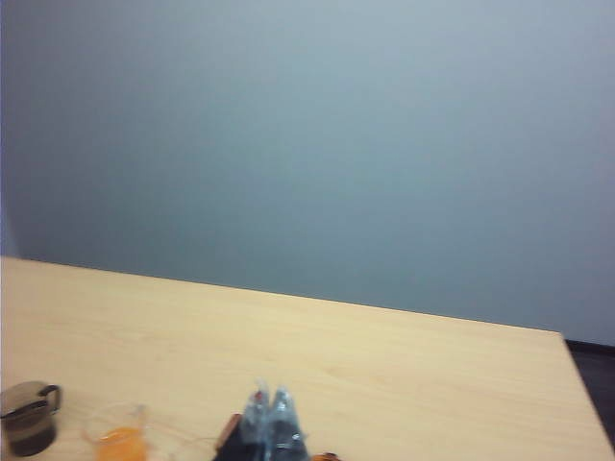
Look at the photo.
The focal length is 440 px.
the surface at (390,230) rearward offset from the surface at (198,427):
0.9 m.
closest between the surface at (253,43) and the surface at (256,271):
The surface at (253,43).
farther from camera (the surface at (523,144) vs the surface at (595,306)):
The surface at (595,306).
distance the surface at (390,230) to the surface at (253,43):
0.7 m.
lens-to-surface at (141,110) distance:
1.3 m.
